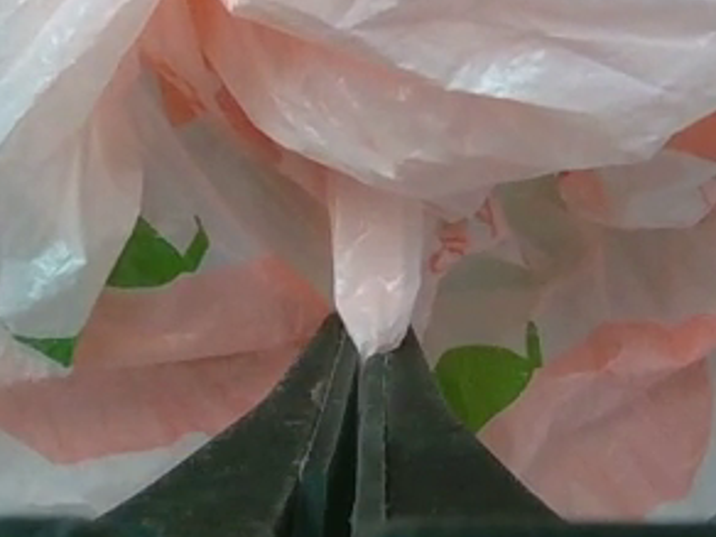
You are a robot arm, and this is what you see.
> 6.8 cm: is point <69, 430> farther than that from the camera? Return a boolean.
True
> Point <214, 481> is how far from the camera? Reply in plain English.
Maybe 9 cm.
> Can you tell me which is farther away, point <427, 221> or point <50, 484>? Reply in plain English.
Point <50, 484>, I'd say.
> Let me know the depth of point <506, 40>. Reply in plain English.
The camera is 10 cm from point <506, 40>.
